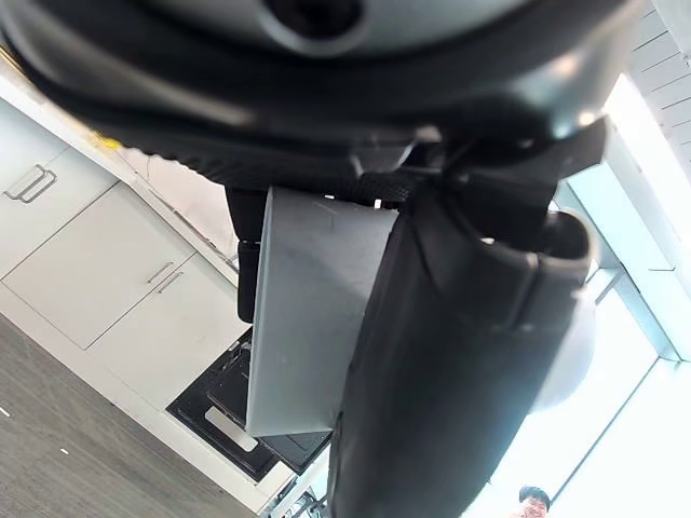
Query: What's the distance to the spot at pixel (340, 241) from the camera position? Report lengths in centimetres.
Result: 9.1 centimetres
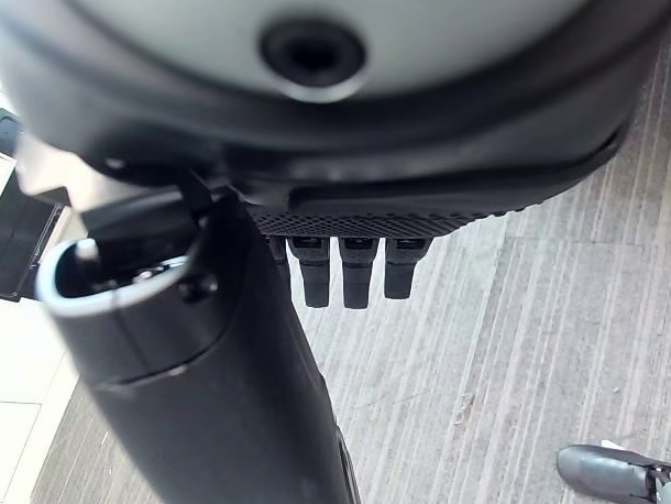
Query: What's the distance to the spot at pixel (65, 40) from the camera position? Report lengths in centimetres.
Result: 4.7 centimetres
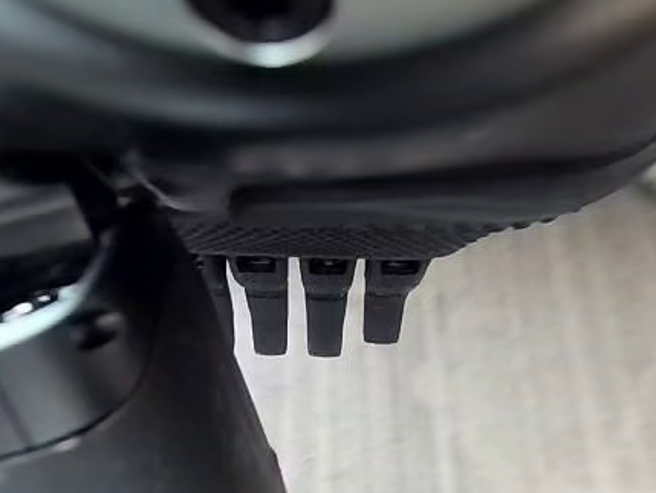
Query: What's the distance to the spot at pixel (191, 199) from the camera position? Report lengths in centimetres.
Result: 6.5 centimetres
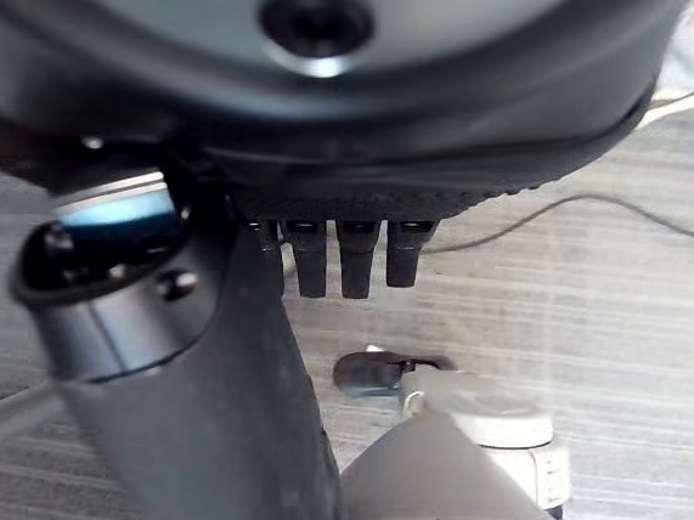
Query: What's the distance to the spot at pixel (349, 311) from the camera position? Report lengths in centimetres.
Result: 61.0 centimetres
